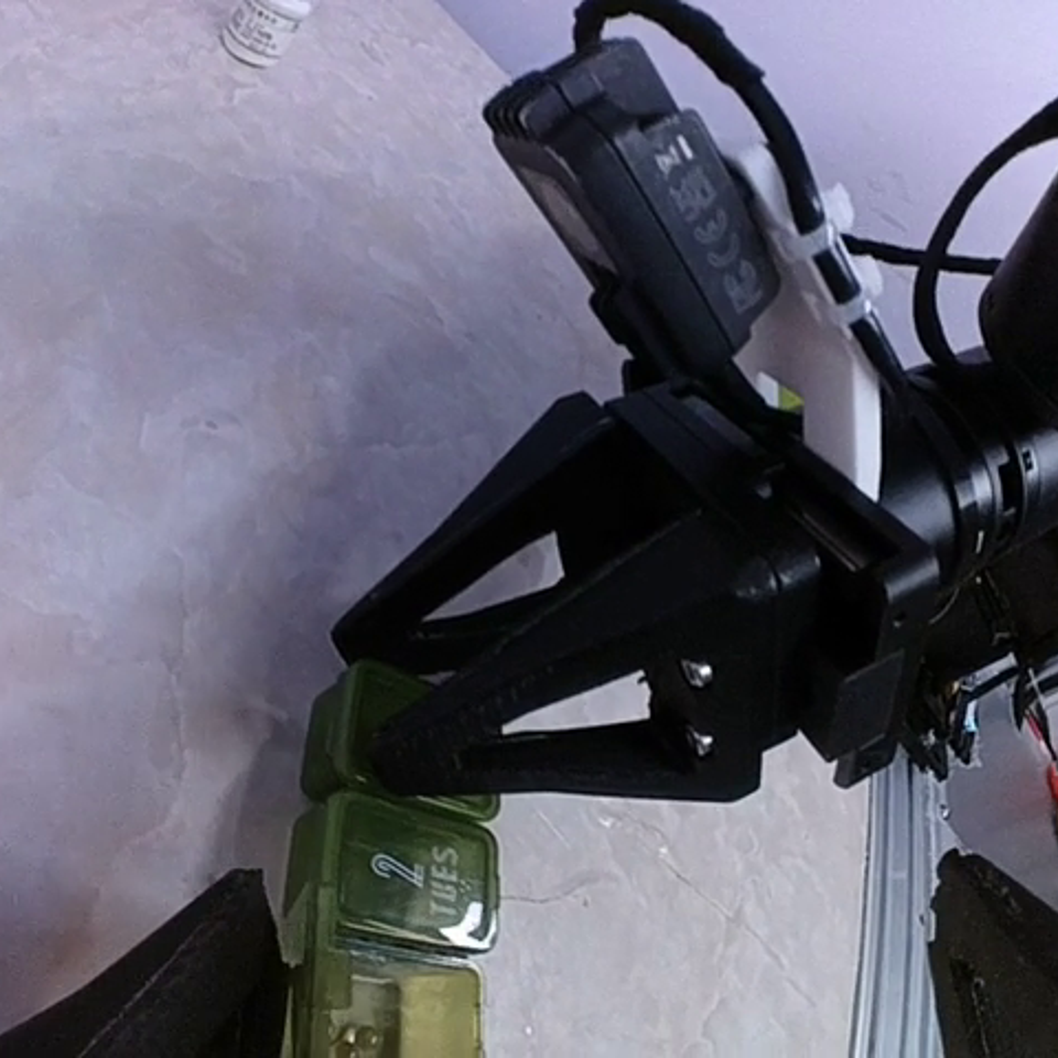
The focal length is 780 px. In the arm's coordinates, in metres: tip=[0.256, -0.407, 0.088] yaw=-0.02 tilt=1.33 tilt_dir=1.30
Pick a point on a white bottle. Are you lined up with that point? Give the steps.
White bottle: at (263, 38)
Spot straight below the gripper: (377, 966)
Offset right in the image ≈ -0.139 m
Offset up in the image ≈ 0.305 m
Image right, in the arm's axes = (cos(yaw), sin(yaw)) = (cos(-0.02), sin(-0.02)) = (1.000, -0.020)
Image up, in the arm's axes = (-sin(yaw), cos(yaw)) = (0.020, 1.000)
Move = offset right × image right + offset up × image up = -0.139 × (1.000, -0.020) + 0.305 × (0.020, 1.000) = (-0.133, 0.308) m
Target = tip + move = (0.256, -0.407) + (-0.133, 0.308) = (0.123, -0.099) m
Distance to move = √((-0.133)² + 0.308²) = 0.335 m
Lined up (within 0.02 m)? 0.335 ≥ 0.02, so no
